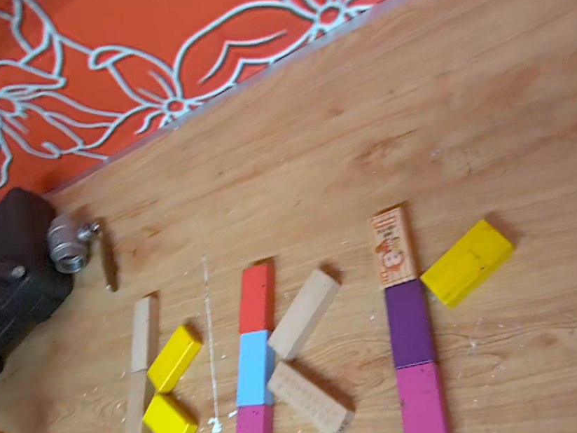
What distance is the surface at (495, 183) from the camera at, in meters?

0.37 m.

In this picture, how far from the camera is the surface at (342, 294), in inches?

16 in.

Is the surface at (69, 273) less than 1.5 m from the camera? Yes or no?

Yes.

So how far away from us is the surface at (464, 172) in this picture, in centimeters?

39 cm.

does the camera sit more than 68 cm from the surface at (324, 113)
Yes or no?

No.

